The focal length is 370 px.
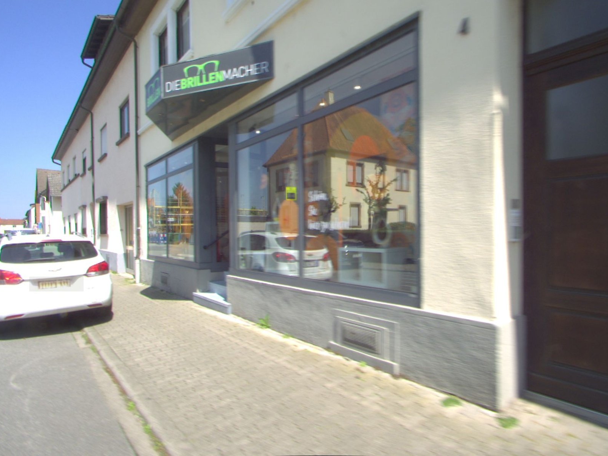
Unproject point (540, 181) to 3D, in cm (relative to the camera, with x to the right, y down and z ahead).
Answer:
(190, -36, 292)

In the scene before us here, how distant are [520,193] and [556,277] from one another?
0.68 meters

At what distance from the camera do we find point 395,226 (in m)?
4.57

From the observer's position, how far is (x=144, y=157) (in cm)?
1093

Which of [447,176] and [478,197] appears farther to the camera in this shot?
[447,176]

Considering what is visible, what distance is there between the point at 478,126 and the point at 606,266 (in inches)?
52.9

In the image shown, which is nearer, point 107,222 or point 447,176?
point 447,176

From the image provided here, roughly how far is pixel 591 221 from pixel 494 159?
82cm

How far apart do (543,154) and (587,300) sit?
1105mm

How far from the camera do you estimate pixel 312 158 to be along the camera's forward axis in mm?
5863

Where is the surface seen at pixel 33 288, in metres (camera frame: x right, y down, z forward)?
(-3.84, 0.83, 5.47)

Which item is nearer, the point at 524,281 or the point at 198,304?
the point at 524,281

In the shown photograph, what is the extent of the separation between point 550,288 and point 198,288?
6281 mm

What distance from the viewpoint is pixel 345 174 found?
17.2 feet

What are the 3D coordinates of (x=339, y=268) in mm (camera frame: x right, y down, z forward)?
(496, 537, 5063)

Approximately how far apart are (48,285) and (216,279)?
279cm

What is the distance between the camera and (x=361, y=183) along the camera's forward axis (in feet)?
14.9

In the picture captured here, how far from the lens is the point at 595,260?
263cm

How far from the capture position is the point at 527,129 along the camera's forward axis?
9.65ft

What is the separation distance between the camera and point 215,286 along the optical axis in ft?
24.5

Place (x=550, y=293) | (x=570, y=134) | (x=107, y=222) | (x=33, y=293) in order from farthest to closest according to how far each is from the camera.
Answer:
1. (x=107, y=222)
2. (x=33, y=293)
3. (x=570, y=134)
4. (x=550, y=293)

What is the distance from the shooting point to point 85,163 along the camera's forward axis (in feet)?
70.3

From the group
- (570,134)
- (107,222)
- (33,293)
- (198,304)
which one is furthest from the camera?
(107,222)
